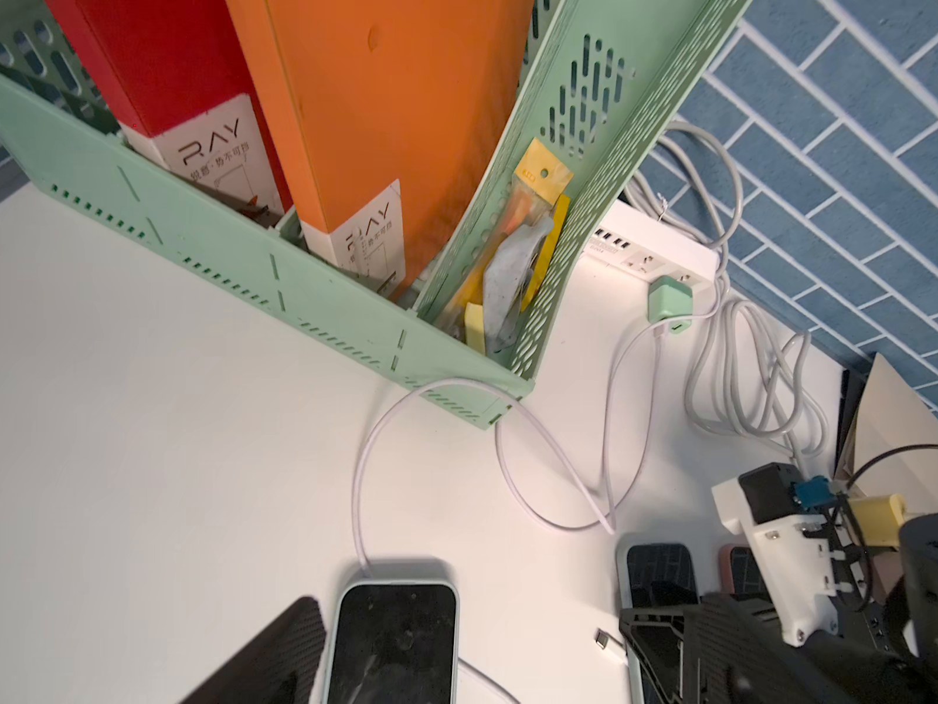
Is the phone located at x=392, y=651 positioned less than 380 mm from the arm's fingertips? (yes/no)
yes
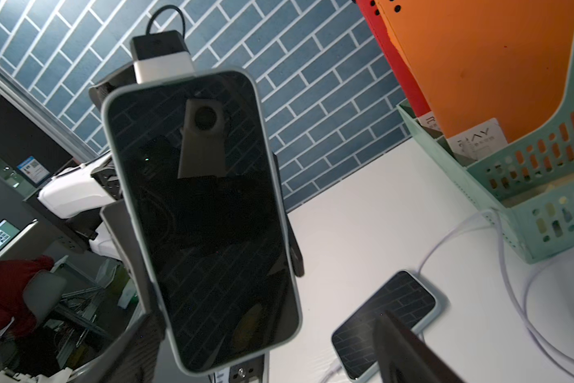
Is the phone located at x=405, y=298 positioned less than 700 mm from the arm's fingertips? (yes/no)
yes
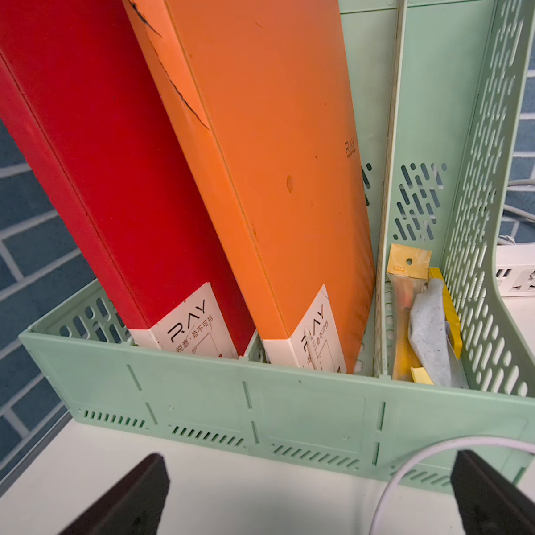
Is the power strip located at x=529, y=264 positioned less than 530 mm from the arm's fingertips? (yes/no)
yes
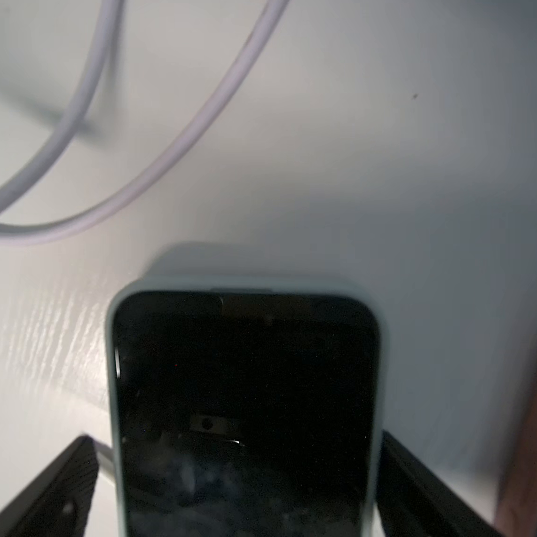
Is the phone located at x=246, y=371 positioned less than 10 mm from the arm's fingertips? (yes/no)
no
